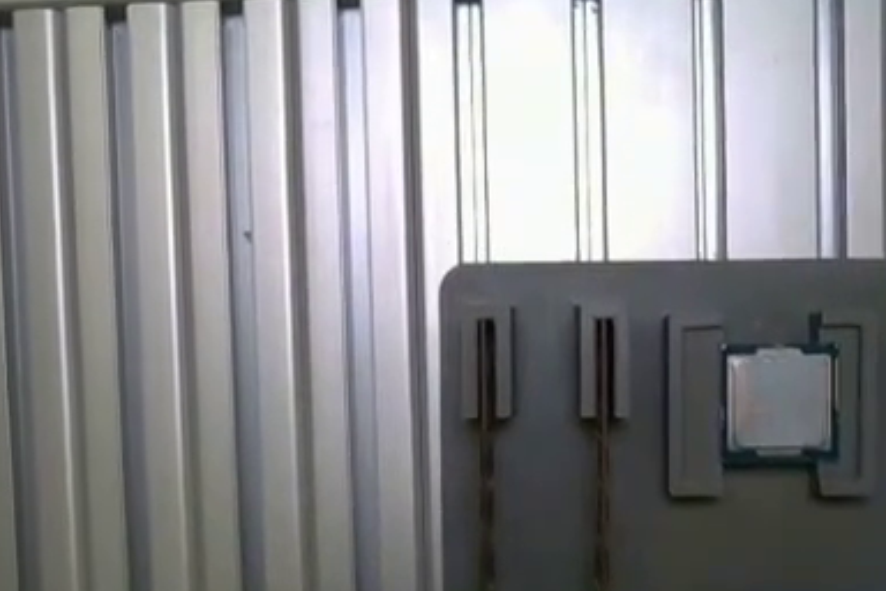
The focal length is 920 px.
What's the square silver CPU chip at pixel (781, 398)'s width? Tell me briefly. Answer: Maybe 3.4 centimetres.
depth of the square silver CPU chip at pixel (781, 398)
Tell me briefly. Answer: About 28.2 centimetres from the camera.
